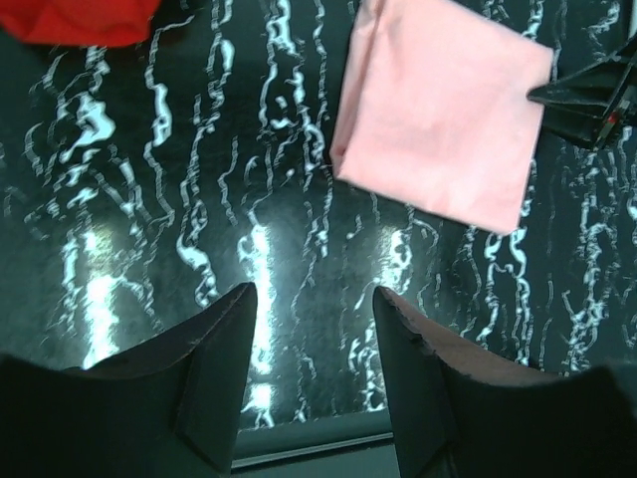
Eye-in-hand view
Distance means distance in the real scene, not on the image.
straight-line distance the spot at pixel (122, 271) to the spot at pixel (383, 192) ... 25.5 cm
straight-line distance the spot at pixel (273, 366) to the spot at pixel (302, 33) ... 33.1 cm
straight-line distance the spot at pixel (6, 226) to the spot at pixel (245, 118) ... 21.7 cm
measured depth of the spot at pixel (383, 192) ... 39.3 cm
nearer to lens (the spot at pixel (302, 33) / the spot at pixel (6, 226)) ... the spot at pixel (6, 226)
depth of the spot at pixel (122, 271) ... 33.9 cm
the spot at pixel (245, 118) observed depth ... 36.4 cm
